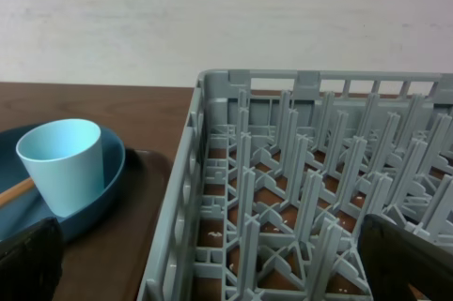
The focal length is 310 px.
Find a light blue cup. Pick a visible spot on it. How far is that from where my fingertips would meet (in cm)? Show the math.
Where the fingertips would meet: pixel (203, 242), depth ≈ 9.5 cm
Light blue cup: pixel (59, 149), depth ≈ 31.0 cm
Forward = object depth - fingertip depth = 31.0 - 9.5 = 21.5 cm
Right of the fingertips ≈ -14.7 cm
Down from the fingertips ≈ -1.6 cm
Total distance = √(forward² + right² + down²) = √(21.5² + (-14.7)² + (-1.6)²) = 26.1 cm
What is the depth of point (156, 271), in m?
0.130
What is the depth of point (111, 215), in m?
0.324
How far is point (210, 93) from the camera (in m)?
0.336
